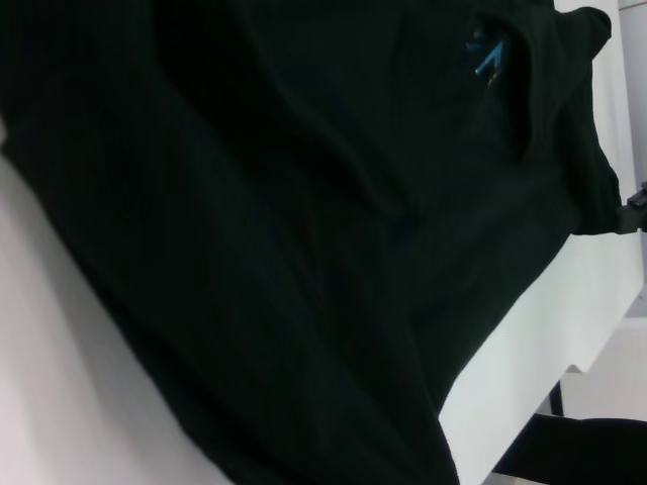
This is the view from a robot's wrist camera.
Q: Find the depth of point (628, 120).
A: 827 mm.
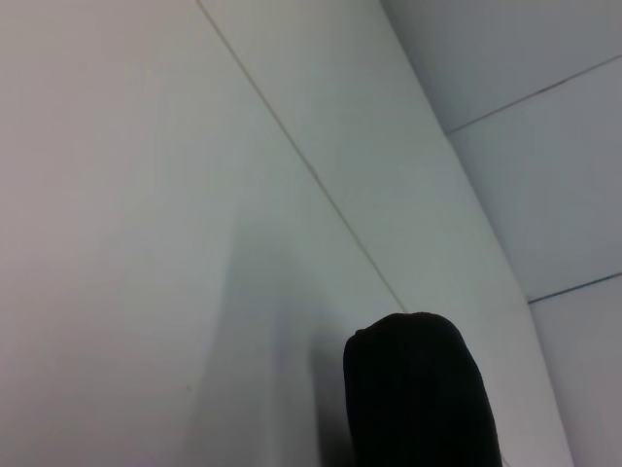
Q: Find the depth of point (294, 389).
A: 227 mm.
